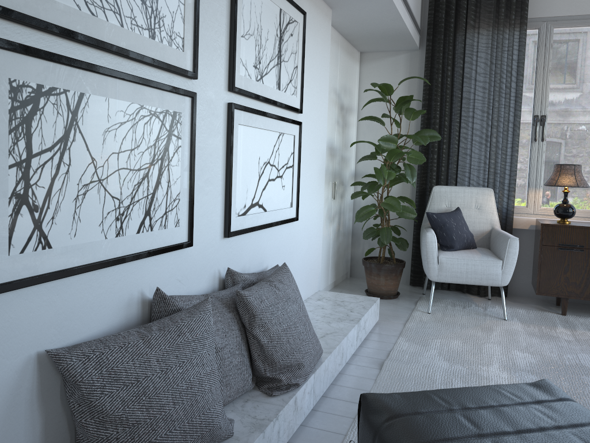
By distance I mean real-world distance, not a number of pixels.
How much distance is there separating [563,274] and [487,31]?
181 centimetres

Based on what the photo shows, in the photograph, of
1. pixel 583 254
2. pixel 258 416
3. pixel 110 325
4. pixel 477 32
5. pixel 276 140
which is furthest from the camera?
pixel 477 32

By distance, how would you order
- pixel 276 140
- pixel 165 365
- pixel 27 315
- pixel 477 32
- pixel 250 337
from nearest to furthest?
pixel 27 315
pixel 165 365
pixel 250 337
pixel 276 140
pixel 477 32

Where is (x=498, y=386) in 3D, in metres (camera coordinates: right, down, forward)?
(0.54, 0.49, 1.35)

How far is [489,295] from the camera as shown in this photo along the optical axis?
374 cm

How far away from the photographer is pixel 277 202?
8.02ft

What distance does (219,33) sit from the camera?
187 cm

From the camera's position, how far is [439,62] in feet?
12.7

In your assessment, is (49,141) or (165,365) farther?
(165,365)

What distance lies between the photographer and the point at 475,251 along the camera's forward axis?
3.43m

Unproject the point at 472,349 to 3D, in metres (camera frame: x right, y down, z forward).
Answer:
(0.93, 0.78, 2.67)

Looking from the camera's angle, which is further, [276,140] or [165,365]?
[276,140]

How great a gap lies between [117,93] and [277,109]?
44.8 inches

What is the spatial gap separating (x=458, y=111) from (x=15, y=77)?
3380 mm

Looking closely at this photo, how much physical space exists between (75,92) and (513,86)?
11.1ft

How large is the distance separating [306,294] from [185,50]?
5.75 ft

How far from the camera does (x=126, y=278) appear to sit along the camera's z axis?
1463mm

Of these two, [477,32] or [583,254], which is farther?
[477,32]

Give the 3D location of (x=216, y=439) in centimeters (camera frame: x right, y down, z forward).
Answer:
(-21, 64, 138)

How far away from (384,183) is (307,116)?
0.89m

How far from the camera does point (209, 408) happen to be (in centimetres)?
138

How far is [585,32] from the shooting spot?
3688 millimetres

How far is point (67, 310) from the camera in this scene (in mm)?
1258
